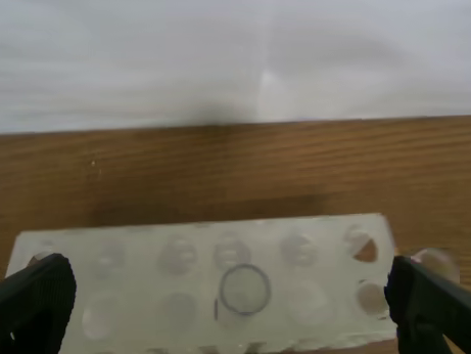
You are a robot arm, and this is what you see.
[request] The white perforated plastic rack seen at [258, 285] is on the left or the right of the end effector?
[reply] Right, I think.
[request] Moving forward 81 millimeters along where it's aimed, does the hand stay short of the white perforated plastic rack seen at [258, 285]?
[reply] no
